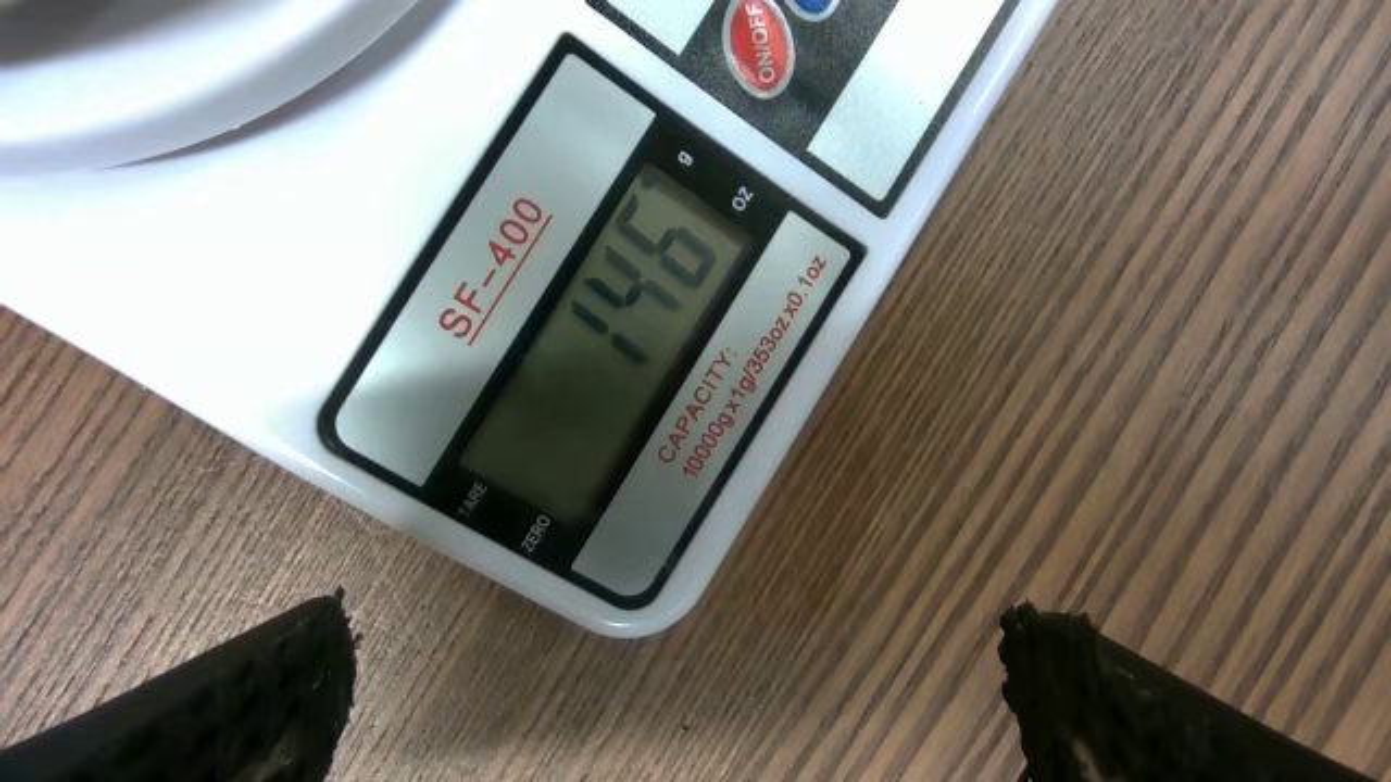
[request] Toward the scale seen at <505, 281> in the image: is the display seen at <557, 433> moved up or down?
[reply] up
[request] Given a 0.01 m finger opening, is the display too wide? (yes/no)
[reply] Yes
